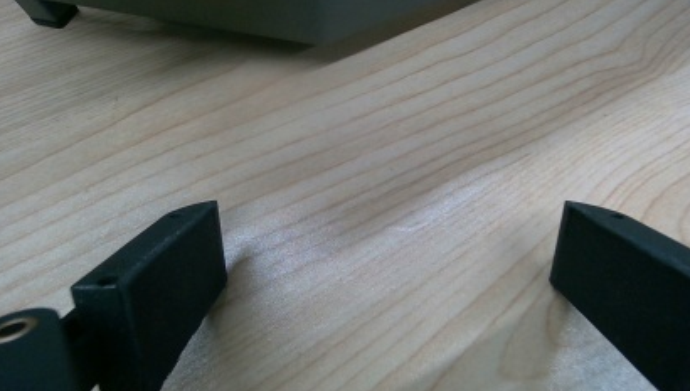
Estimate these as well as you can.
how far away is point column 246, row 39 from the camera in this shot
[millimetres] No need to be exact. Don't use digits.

One hundred fifty-seven millimetres.

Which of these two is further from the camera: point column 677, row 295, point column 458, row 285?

Point column 458, row 285.

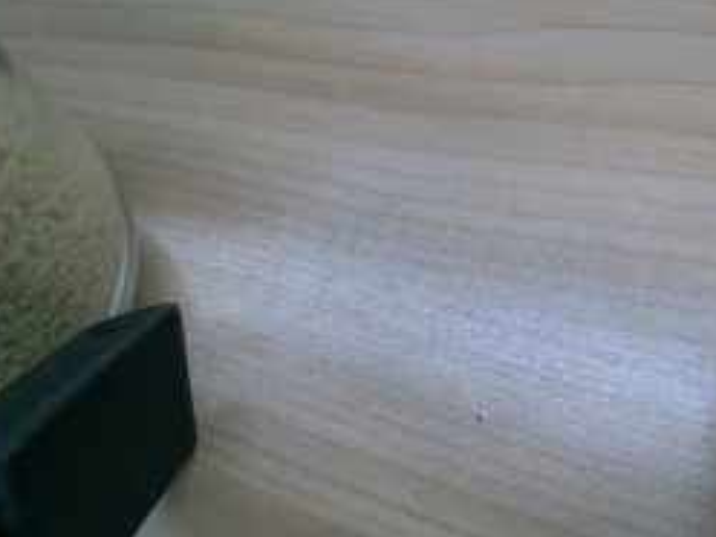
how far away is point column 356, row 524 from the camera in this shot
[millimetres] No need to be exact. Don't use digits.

Seventy-three millimetres.

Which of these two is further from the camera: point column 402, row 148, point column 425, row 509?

Point column 402, row 148.

